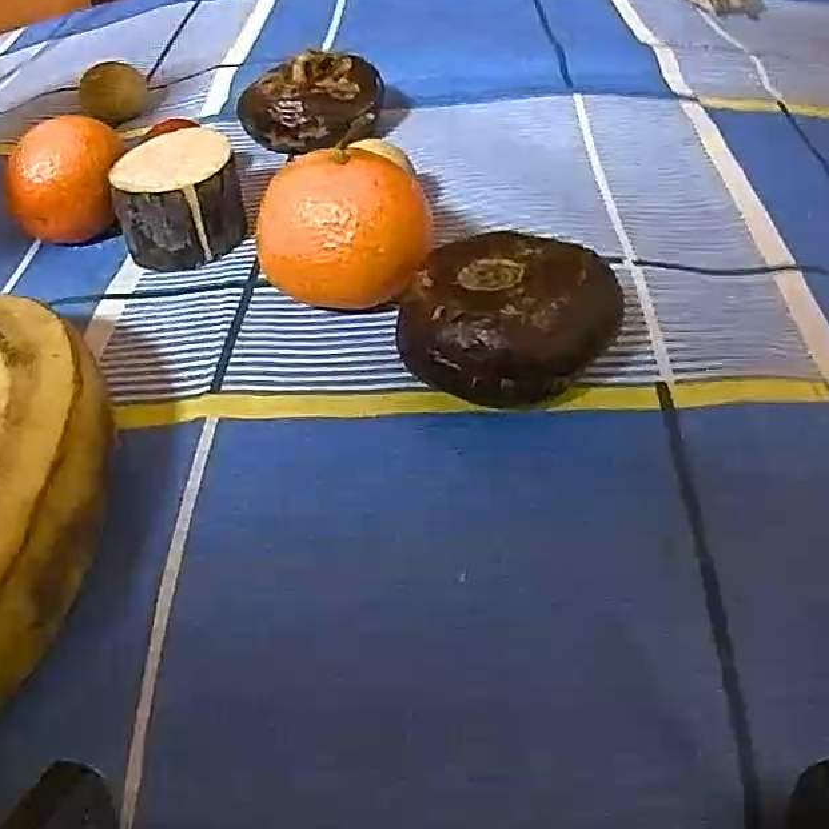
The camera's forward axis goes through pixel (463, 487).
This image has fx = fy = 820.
Q1. quick one: x, y, z of the banana from the camera in centimeters? axes x forward, y left, z up.
A1. (11.4, 6.9, -0.6)

